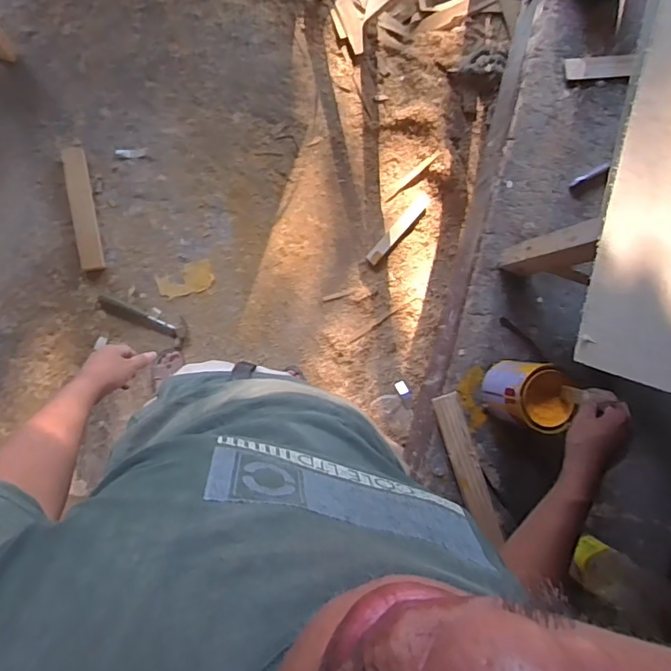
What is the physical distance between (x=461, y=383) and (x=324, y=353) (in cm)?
80.2

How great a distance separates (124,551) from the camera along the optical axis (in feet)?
0.779

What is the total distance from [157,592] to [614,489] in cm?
93.3

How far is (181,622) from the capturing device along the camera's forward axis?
8.39 inches

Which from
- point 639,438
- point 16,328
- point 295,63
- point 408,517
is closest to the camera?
point 408,517

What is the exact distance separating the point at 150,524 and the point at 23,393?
4.986 ft

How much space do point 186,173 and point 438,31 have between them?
1.024 meters

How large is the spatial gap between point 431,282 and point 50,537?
61.94 inches

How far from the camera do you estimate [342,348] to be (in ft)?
5.407

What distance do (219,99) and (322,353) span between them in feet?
2.932

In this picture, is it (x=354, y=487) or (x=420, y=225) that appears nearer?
(x=354, y=487)

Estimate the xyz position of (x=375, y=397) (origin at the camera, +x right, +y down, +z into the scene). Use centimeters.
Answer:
(13.5, 21.3, 167.7)

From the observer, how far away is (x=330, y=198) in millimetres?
1675

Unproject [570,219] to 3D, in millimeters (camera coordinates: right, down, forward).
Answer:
(426, -210, 891)

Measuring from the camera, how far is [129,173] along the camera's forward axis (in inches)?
61.12

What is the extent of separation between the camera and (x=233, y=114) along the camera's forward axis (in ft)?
5.261

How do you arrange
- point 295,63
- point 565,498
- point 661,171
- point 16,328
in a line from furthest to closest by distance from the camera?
point 295,63 → point 16,328 → point 565,498 → point 661,171

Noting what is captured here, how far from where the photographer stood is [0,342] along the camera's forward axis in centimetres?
149.9

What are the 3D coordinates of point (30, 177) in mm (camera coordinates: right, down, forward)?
(-934, -482, 1506)

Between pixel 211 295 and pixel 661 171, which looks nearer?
pixel 661 171

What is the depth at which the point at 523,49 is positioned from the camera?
0.984m

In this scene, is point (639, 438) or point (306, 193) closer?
point (639, 438)

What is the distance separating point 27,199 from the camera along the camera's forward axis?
1.510 metres
